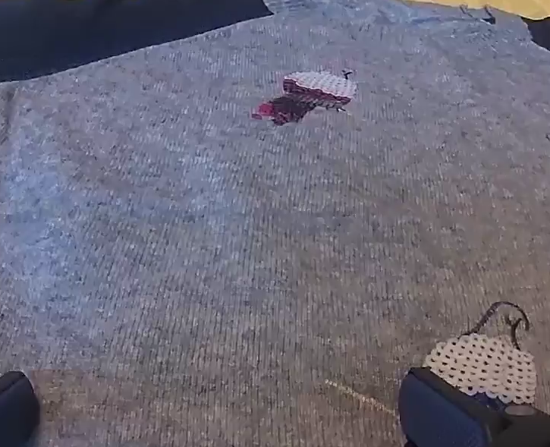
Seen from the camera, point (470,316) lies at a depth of 16.8 centimetres.
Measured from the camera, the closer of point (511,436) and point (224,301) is point (511,436).
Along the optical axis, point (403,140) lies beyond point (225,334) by 8.7 centimetres.
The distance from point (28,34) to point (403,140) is 21.3 centimetres.
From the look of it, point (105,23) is 31.1 centimetres from the camera.
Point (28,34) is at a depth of 29.0 centimetres.
